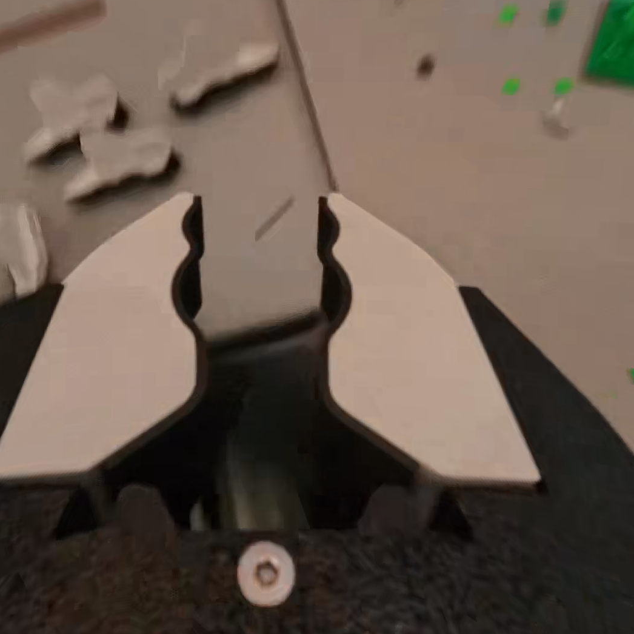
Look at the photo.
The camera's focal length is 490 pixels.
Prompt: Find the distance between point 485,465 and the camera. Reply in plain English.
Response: From the lens, point 485,465 is about 71 millimeters away.

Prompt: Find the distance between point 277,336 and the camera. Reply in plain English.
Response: From the lens, point 277,336 is about 303 millimeters away.

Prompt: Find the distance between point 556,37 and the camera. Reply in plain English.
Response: From the lens, point 556,37 is about 305 millimeters away.

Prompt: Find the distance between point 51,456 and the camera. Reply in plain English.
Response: From the lens, point 51,456 is about 64 millimeters away.

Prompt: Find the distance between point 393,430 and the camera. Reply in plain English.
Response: From the lens, point 393,430 is about 73 millimeters away.

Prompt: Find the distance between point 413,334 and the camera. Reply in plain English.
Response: From the lens, point 413,334 is about 87 millimeters away.

